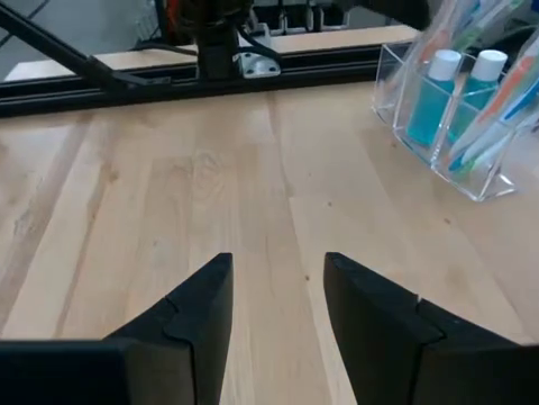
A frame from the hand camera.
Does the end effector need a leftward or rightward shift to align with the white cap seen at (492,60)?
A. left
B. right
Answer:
B. right
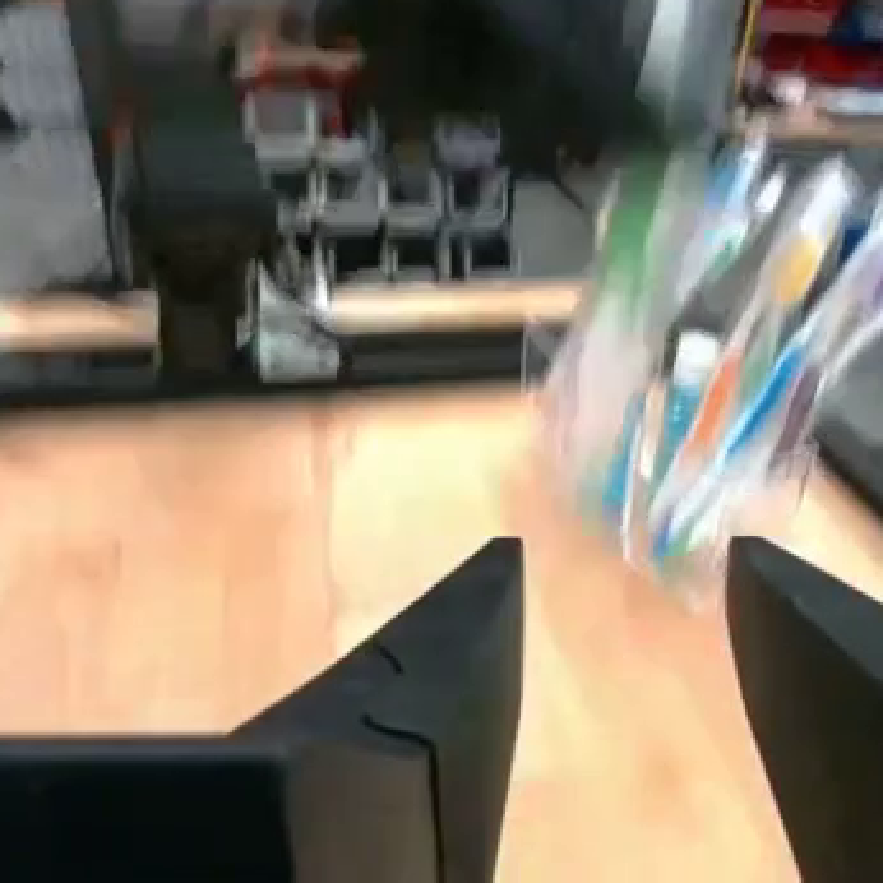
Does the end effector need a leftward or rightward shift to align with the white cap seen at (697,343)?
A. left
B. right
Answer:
B. right
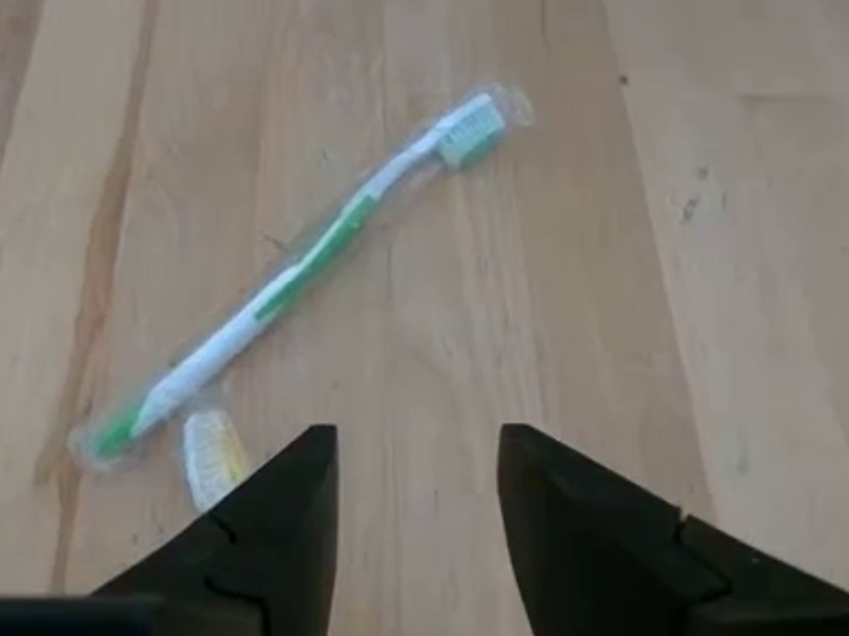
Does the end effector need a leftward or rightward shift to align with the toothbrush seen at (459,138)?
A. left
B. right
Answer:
B. right
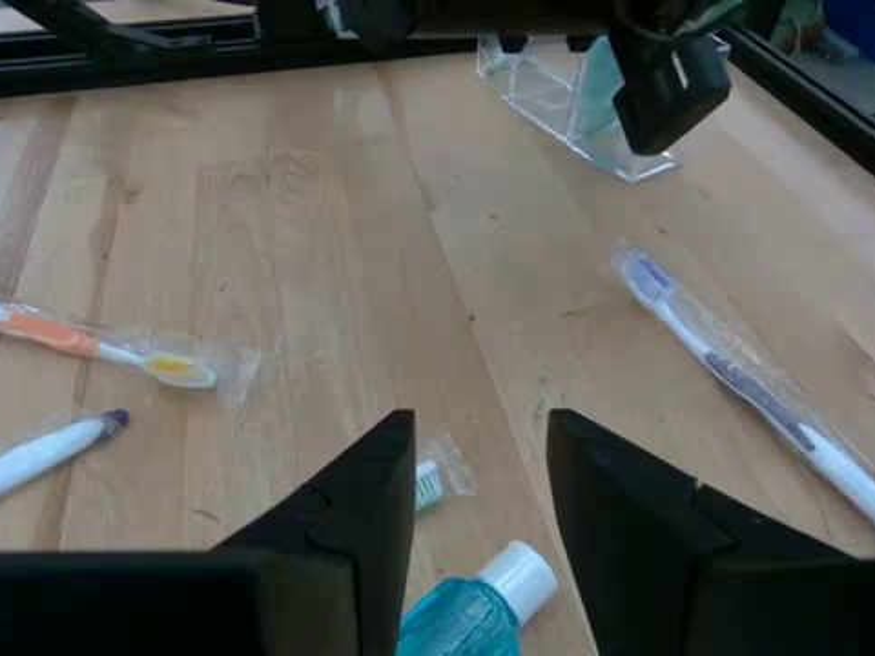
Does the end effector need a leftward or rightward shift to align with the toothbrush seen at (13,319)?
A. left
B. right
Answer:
A. left
